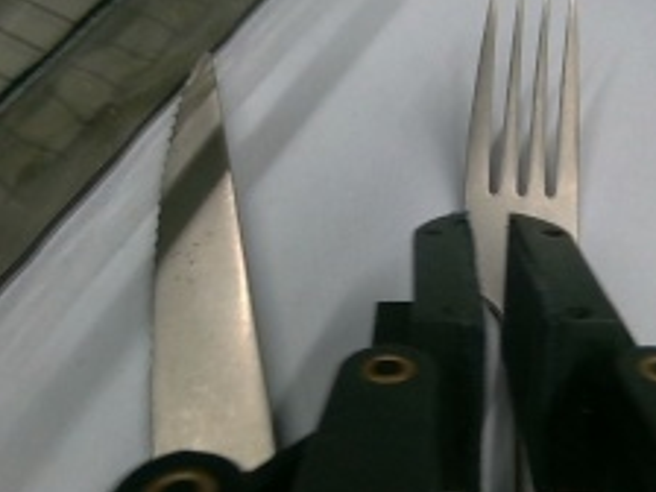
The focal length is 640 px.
The surface at (229, 484) has a depth from the camera of 6 centimetres.
Straight-line distance, the surface at (188, 414) to the knife at pixel (197, 303): 2 centimetres.
The range from the camera to the knife at pixel (197, 303) is 13 centimetres.
The distance of the surface at (575, 455) from the fork at pixel (522, 127) is about 8 centimetres.
